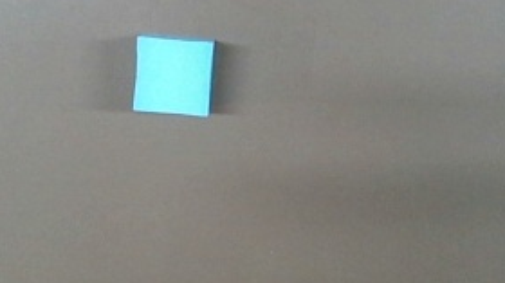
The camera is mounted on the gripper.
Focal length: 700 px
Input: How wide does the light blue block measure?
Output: Roughly 0.060m.
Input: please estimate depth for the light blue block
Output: The camera is 0.559m from the light blue block.
